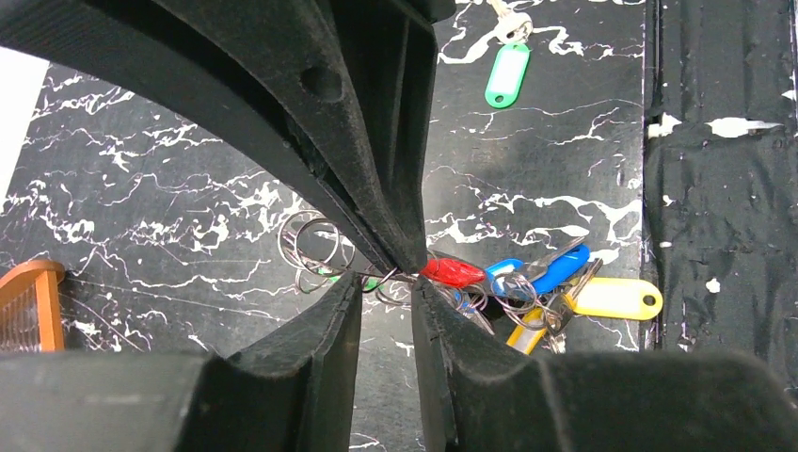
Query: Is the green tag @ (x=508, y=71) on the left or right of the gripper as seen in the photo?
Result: right
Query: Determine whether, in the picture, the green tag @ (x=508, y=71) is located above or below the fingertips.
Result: above
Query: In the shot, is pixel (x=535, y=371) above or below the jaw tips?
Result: below
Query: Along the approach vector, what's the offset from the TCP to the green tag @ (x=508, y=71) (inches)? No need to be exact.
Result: approximately 7 inches
